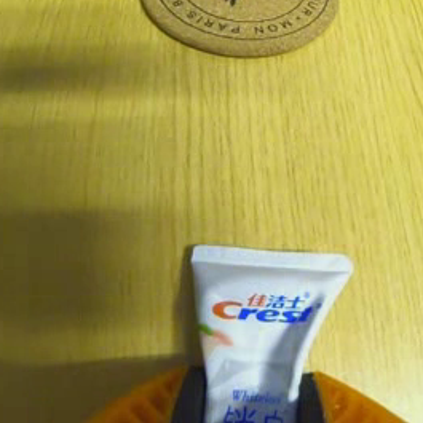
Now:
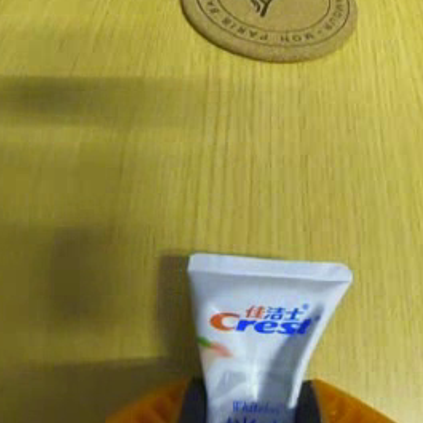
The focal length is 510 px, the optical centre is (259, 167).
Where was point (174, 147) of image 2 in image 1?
[145, 154]
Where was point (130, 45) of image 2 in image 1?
[87, 45]
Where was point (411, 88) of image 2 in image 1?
[401, 72]
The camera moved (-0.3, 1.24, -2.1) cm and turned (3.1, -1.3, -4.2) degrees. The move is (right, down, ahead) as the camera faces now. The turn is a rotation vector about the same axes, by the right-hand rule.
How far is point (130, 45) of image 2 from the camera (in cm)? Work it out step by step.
In image 1: (87, 45)
Lens distortion: too large to triangulate
Depth ≈ 21.9 cm
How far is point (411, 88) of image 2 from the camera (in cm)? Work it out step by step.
In image 1: (401, 72)
Lens distortion: too large to triangulate
Depth ≈ 22.9 cm
